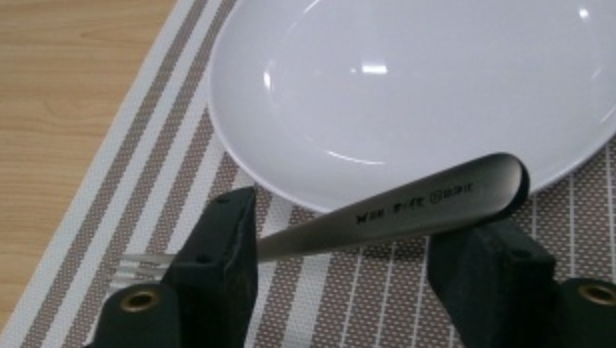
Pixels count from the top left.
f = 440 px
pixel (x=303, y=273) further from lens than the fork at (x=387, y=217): Yes
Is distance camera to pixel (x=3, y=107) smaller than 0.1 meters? No
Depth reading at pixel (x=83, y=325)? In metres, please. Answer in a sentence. Its depth is about 0.195 meters.
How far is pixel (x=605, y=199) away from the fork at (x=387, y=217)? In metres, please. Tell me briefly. Best guess: 0.118 meters.
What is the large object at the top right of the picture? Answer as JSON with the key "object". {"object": "white plate"}
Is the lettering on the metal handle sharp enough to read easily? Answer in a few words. No, it's blurry
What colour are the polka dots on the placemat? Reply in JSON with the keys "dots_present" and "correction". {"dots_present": false, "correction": "The placemat has brown and white stripes, not polka dots."}
